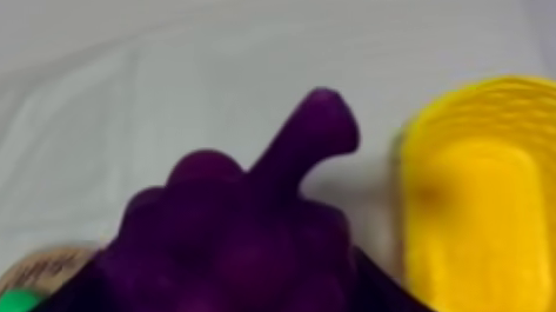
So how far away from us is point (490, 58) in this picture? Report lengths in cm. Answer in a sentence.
The estimated depth of point (490, 58) from the camera is 42.5 centimetres.
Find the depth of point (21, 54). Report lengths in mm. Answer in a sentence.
In camera coordinates, point (21, 54) has a depth of 496 millimetres.
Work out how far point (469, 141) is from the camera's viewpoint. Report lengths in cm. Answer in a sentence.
The camera is separated from point (469, 141) by 39.5 centimetres.
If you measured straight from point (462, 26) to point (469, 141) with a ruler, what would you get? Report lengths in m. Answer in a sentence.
The vector from point (462, 26) to point (469, 141) has a length of 0.130 metres.
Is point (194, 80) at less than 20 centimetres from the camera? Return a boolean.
false
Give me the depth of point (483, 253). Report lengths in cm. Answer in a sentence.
Seen from the camera, point (483, 253) lies at a depth of 37.4 centimetres.
